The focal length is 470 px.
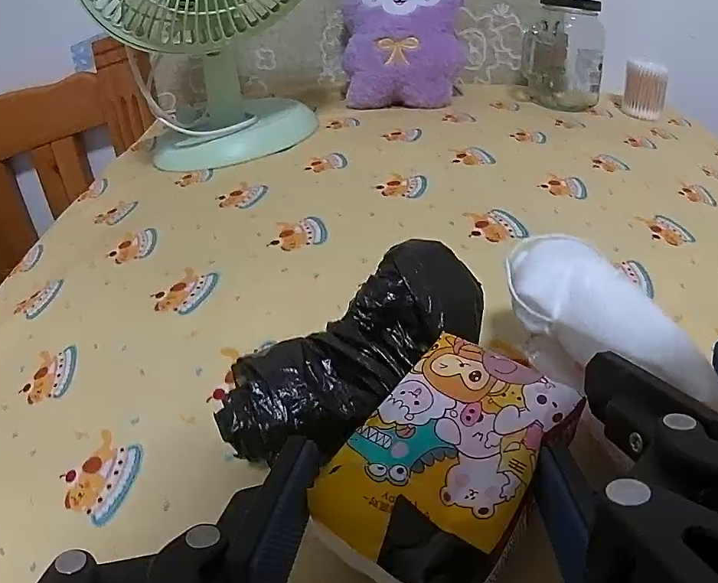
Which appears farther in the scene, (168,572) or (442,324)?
(442,324)

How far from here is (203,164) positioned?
0.399 meters

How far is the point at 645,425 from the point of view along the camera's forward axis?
0.082 m

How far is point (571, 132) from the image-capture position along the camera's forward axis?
41.3 centimetres

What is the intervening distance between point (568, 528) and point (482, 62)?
2.016 ft

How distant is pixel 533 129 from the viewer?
0.419 m

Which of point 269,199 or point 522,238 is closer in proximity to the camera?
point 522,238

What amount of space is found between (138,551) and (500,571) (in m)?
0.117

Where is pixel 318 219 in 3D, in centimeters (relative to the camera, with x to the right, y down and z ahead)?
(-2.6, -4.5, 29.2)

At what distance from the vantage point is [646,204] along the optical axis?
0.935 feet

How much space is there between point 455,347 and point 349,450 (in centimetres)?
4.5

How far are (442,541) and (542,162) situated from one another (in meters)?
0.329

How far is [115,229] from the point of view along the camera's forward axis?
1.044 feet

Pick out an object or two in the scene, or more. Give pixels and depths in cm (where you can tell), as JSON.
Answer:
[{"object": "glass jar", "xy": [563, 50]}, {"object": "cartoon-printed yellow packet", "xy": [456, 425], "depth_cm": 11.5}, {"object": "purple plush", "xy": [403, 27], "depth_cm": 44.6}, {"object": "pouch", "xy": [602, 318], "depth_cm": 12.4}, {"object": "yellow tablecloth", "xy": [341, 219], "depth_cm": 29.0}, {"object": "cotton-swab tub", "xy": [647, 89], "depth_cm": 45.2}]

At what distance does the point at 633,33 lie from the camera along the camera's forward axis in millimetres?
512

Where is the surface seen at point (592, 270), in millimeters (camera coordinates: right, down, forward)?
(72, -7, 135)

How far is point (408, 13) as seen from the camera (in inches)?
17.40

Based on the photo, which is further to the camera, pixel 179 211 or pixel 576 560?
pixel 179 211
